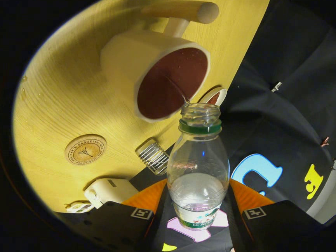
Query: From the camera's viewpoint, is the bottle near 198,169 closer in than the spot at 145,130? Write 1 for yes and 0 for no.
Result: 1
Query: How far is the spot at 297,111 from me, looking through this camera?
Result: approximately 57.6 cm
Query: What's the spatial distance between the bottle near 198,169 and the spot at 173,49?
Result: approximately 9.7 cm
Query: farther from camera: the spot at 173,49 or the spot at 277,108?
Result: the spot at 277,108
Query: the spot at 293,197 further from lens than the spot at 113,110
Write 1 for yes and 0 for no.
Result: 1
Query: How far away from the viewer does the spot at 126,149 sit?
Result: approximately 33.8 cm
Query: Calculate the distance from the spot at 126,149 to the spot at 113,110.
Result: approximately 16.6 cm
